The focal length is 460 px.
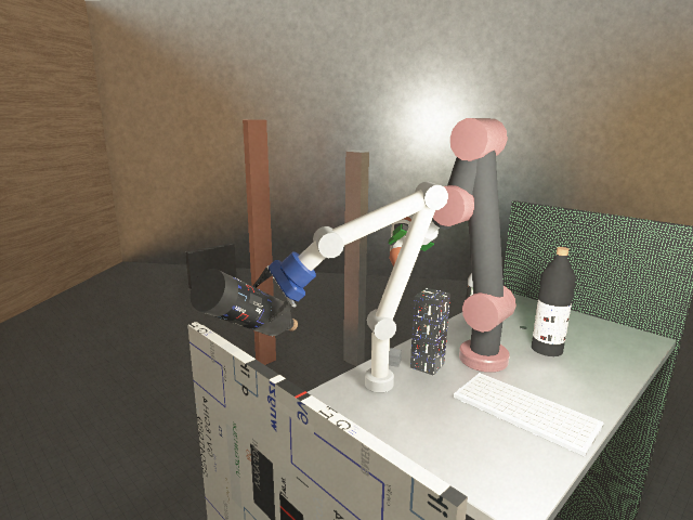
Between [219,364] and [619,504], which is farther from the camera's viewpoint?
[619,504]

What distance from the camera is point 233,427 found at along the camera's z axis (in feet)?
2.720

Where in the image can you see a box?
(429, 330)

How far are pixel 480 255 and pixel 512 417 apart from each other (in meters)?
0.401

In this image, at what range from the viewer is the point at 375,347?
3.691 ft

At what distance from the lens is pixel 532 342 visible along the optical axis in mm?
1370

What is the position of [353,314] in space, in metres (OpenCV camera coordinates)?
(0.044, 0.338, 2.851)

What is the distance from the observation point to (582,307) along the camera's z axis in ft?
5.310

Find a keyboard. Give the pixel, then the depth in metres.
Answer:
(532, 413), 1.045 metres

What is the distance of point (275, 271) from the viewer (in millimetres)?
1011

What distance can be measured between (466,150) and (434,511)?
33.96 inches

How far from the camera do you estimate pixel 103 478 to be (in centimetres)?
202.6

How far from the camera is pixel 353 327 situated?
9.437ft

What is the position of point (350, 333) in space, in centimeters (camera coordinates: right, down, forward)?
(2.4, 46.1, 291.0)

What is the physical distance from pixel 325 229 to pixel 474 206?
0.416 m

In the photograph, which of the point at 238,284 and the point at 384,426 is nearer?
the point at 238,284

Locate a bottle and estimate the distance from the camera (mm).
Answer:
(553, 306), 1283 mm

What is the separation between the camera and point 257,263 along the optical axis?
272.6cm

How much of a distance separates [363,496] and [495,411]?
566 millimetres

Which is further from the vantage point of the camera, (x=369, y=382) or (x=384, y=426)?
(x=369, y=382)
